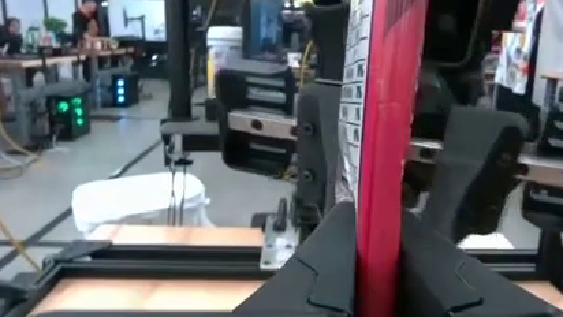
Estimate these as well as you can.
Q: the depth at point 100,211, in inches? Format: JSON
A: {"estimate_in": 60.1}
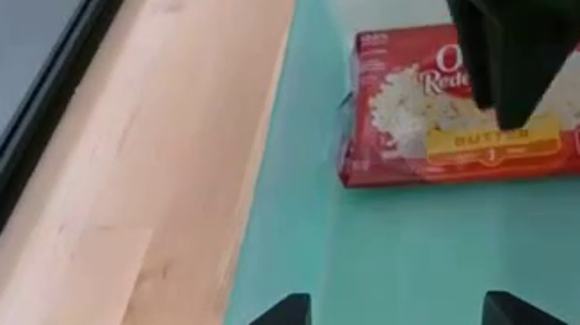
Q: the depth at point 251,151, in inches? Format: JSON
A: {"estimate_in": 13.4}
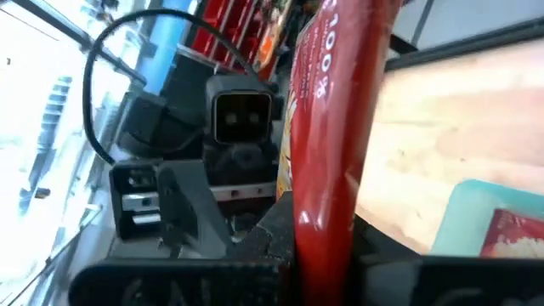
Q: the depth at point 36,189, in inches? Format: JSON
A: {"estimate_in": 135.5}
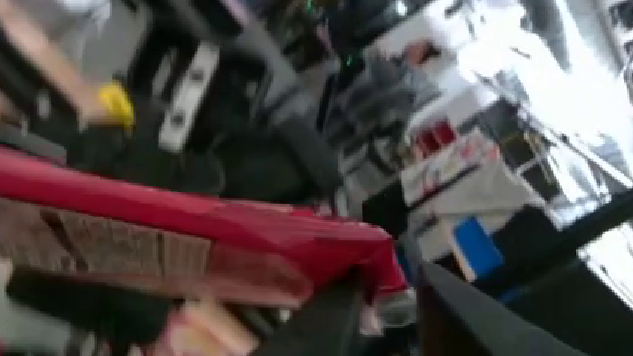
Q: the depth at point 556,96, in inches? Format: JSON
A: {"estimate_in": 167.0}
